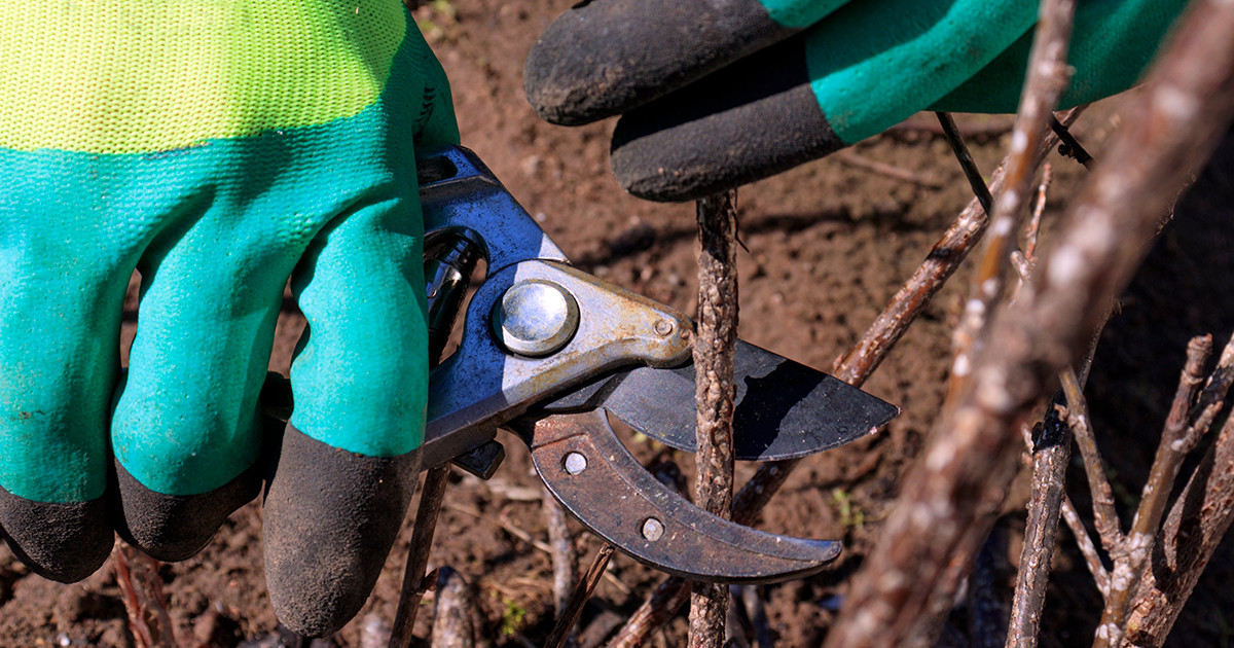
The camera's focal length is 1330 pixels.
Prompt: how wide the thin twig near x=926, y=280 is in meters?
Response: About 0.007 meters

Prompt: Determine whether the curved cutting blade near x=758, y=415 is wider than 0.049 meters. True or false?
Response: False

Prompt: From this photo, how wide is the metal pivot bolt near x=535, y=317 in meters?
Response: About 0.018 meters

